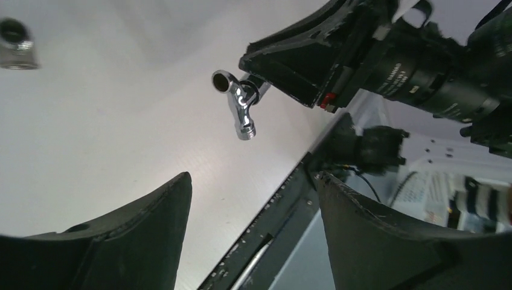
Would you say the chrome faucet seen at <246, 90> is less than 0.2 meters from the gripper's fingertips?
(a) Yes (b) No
(a)
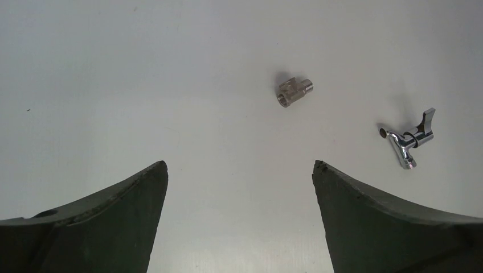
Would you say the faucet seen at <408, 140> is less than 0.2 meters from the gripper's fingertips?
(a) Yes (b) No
(b)
